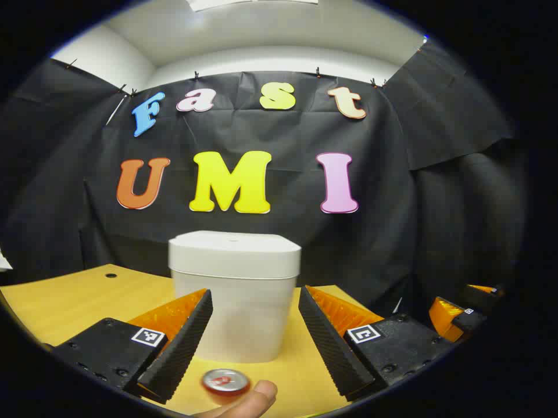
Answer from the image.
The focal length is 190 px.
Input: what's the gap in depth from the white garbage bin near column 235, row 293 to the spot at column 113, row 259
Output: Approx. 38.5cm
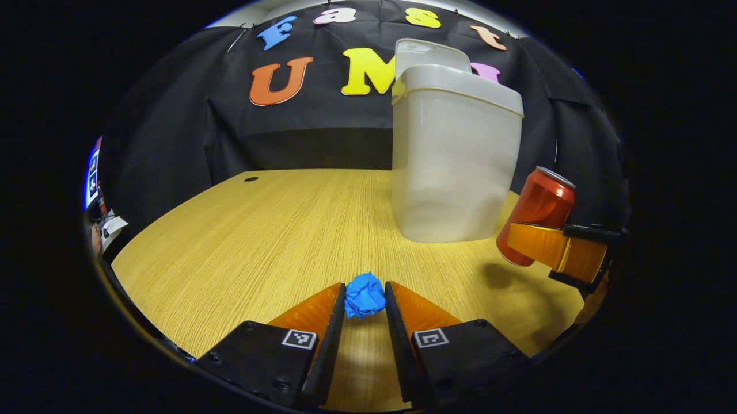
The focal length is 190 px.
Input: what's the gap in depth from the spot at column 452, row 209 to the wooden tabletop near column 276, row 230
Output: Approx. 3.5cm
